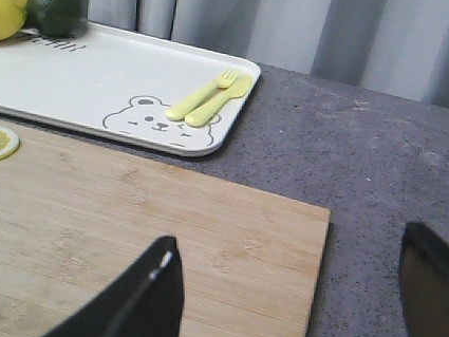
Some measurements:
Estimate the straight-line distance from the gripper tips to the cutting board @ (50, 220). [cm]
Answer:
31.3 centimetres
